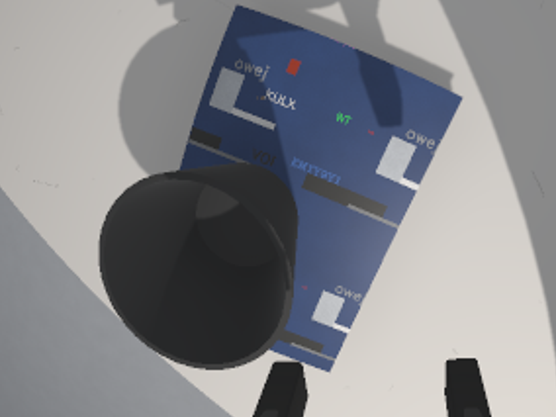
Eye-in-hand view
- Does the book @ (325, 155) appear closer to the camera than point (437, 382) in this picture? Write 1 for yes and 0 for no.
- 1
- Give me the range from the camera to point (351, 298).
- 25.2 centimetres
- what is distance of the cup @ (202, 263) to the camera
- 24.8 centimetres
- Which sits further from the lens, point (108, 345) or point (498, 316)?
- point (108, 345)
